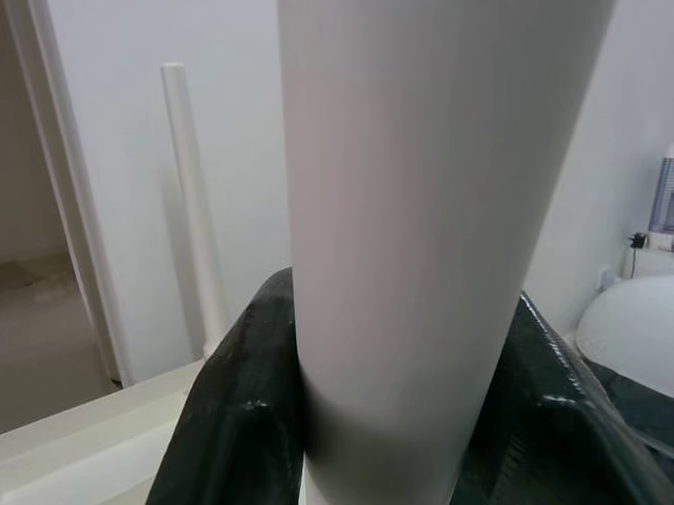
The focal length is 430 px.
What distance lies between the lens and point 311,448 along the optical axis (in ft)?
0.219

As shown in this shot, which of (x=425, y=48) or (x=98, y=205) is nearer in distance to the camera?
(x=425, y=48)

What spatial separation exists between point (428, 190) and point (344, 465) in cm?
4.3

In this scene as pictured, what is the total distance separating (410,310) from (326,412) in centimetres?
2.1

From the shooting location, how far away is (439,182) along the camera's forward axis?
0.052 m

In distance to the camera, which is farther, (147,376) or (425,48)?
(147,376)

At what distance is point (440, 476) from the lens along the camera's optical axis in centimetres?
6.6

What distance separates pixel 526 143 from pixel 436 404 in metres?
0.036

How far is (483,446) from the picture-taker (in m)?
0.063

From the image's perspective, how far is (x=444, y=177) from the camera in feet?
0.170

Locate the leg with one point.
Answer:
(421, 209)

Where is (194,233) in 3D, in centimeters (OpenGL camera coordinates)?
(-17.1, 2.2, -48.0)

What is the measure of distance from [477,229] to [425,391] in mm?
22

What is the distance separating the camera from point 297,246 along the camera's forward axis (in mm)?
56

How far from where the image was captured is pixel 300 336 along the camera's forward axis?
0.060 m

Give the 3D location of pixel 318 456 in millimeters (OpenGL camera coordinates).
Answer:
(-4, -32, -66)

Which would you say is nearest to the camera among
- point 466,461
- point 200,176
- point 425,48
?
point 425,48

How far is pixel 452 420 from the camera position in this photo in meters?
0.060
